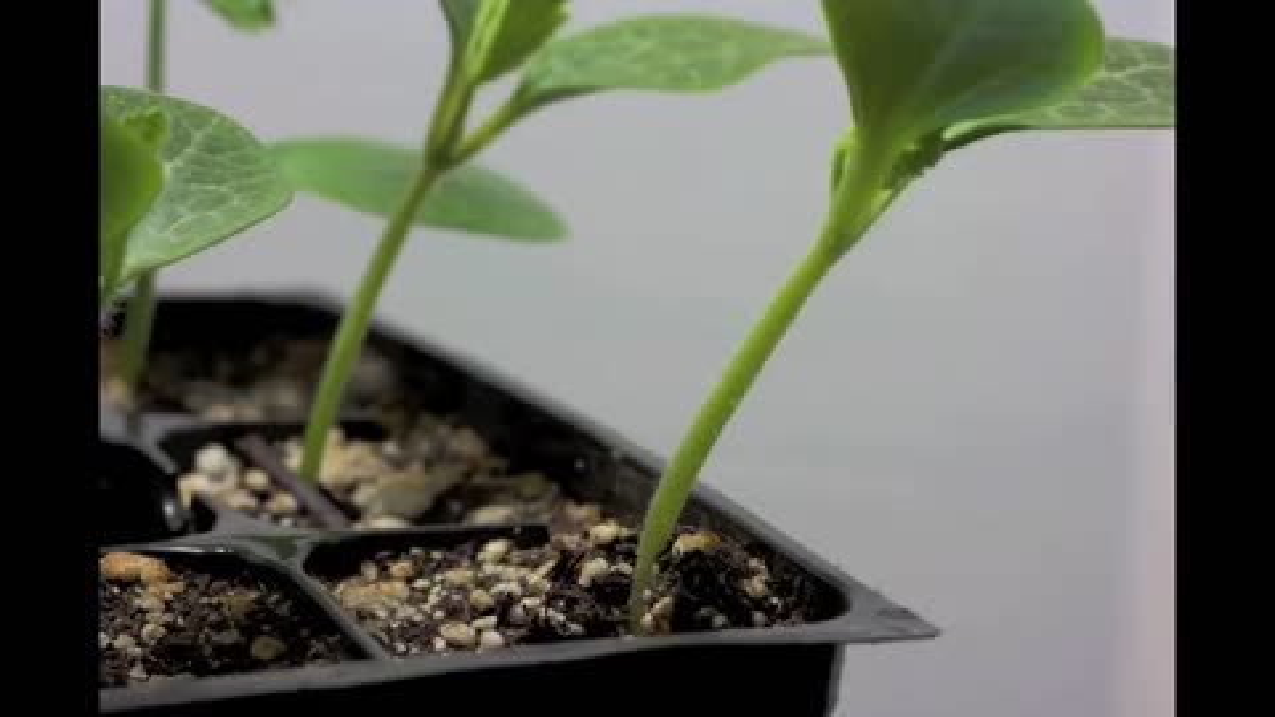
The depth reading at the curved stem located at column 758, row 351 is twenty-nine centimetres.
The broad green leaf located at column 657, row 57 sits thirty-five centimetres from the camera.
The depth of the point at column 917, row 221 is forty-four centimetres.
